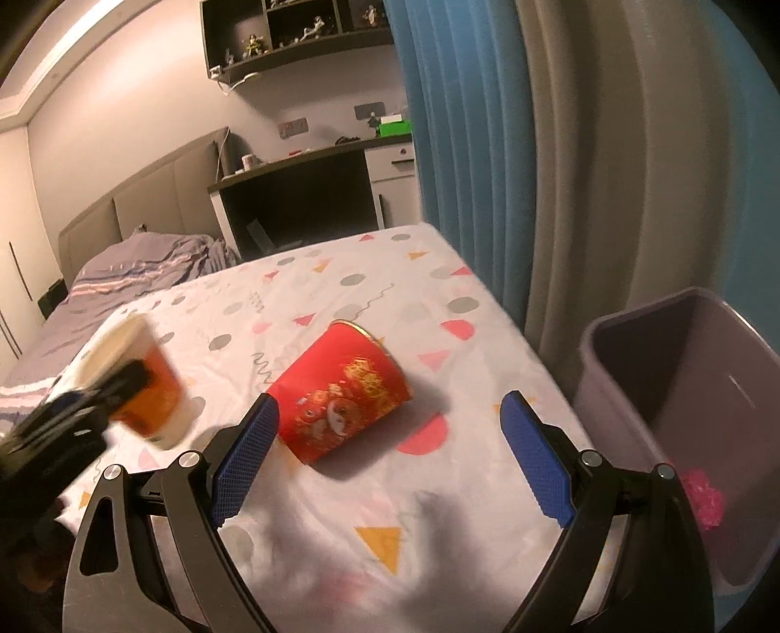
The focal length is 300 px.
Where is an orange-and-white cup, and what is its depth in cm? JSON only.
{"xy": [158, 412], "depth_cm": 14.3}
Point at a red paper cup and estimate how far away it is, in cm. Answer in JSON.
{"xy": [345, 381], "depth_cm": 17.5}
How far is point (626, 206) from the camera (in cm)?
25.4
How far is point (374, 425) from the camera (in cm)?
20.2
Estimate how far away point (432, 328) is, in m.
0.280
